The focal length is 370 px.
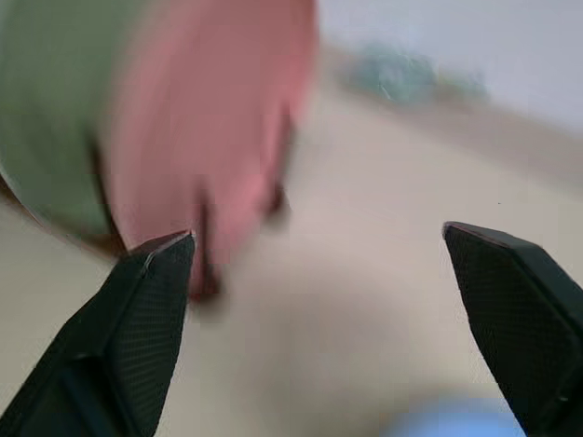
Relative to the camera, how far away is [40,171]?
0.170 metres

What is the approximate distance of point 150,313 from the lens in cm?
7.0

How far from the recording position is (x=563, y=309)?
0.060m

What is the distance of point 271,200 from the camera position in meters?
0.318

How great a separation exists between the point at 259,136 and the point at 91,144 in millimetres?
139

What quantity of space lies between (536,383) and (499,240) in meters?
0.028

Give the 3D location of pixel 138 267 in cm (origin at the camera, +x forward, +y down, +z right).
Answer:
(7.1, 1.0, -3.0)

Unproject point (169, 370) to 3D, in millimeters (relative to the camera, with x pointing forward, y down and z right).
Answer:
(81, 34, -27)

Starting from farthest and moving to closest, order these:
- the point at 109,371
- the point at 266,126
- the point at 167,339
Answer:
1. the point at 266,126
2. the point at 167,339
3. the point at 109,371

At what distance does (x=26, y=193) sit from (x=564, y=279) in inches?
8.68

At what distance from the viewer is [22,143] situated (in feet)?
0.539

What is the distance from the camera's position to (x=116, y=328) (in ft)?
0.195

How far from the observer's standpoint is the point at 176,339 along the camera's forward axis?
8.6cm

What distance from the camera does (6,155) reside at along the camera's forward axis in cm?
17.4

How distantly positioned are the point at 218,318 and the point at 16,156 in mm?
145

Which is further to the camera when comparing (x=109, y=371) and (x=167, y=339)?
(x=167, y=339)

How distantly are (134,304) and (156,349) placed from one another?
0.014 meters

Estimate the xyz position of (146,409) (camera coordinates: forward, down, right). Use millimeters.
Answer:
(68, 36, -27)

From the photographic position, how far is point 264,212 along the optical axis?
1.013 ft

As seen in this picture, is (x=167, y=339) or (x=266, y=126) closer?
(x=167, y=339)

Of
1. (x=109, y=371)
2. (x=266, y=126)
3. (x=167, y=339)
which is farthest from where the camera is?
(x=266, y=126)
